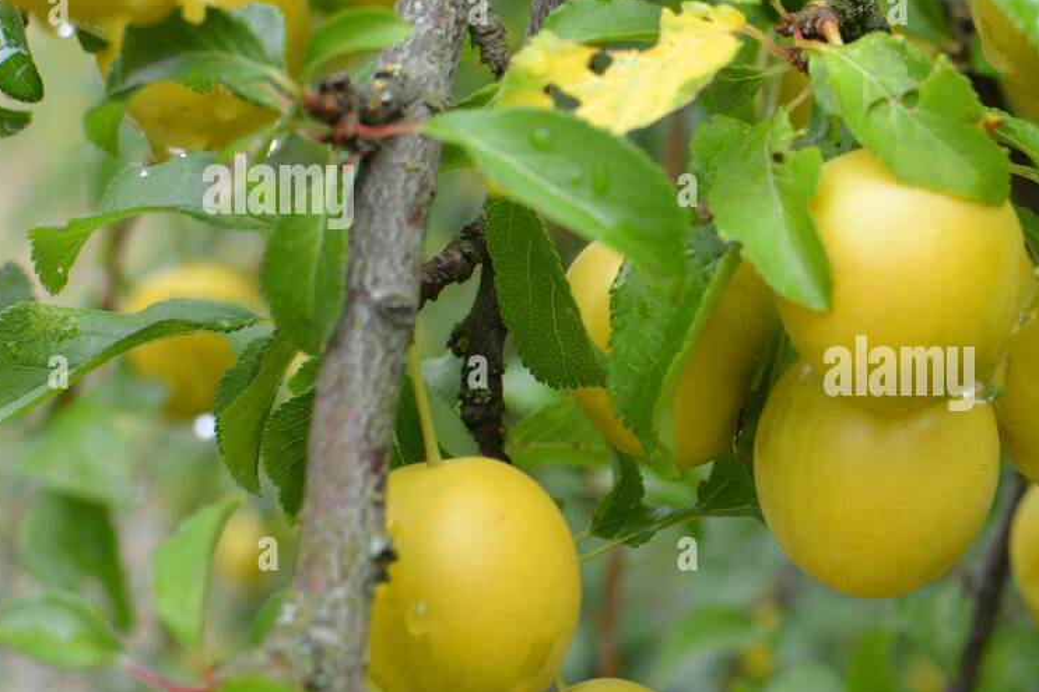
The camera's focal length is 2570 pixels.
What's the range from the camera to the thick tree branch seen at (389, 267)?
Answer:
roughly 31.7 cm
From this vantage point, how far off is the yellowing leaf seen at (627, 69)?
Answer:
roughly 33.1 cm
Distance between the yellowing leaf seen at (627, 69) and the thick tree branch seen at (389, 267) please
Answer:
roughly 4.1 cm
